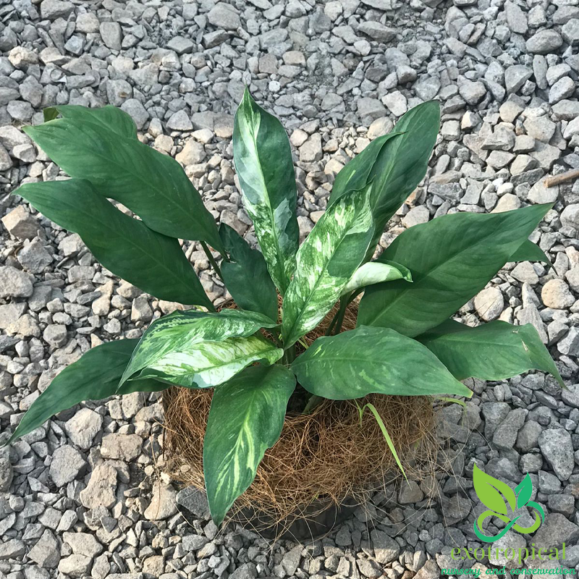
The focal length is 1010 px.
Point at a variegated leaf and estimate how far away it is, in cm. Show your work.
Location: (268, 186)
Edges: (246, 89), (282, 294)
Size in pixels = √((282 - 246)² + (294 - 89)²) = 208 px
True size ≈ 16.3 cm
Depth = focal length · true size / size in pixels = 1010 · 16.3 / 208 = 79.1 cm
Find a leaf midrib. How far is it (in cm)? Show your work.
Location: (267, 199)
Edges: (250, 105), (286, 289)
Size in pixels = √((286 - 250)² + (289 - 105)²) = 187 px
True size ≈ 14.8 cm
Depth = focal length · true size / size in pixels = 1010 · 14.8 / 187 = 79.9 cm
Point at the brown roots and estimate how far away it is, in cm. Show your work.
Location: (308, 447)
Edges: (167, 454), (430, 443)
Size in pixels = √((430 - 167)² + (454 - 443)²) = 263 px
True size ≈ 20.9 cm
Depth = focal length · true size / size in pixels = 1010 · 20.9 / 263 = 80.3 cm
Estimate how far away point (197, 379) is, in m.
0.685
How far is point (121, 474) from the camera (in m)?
0.929
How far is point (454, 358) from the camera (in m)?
0.740
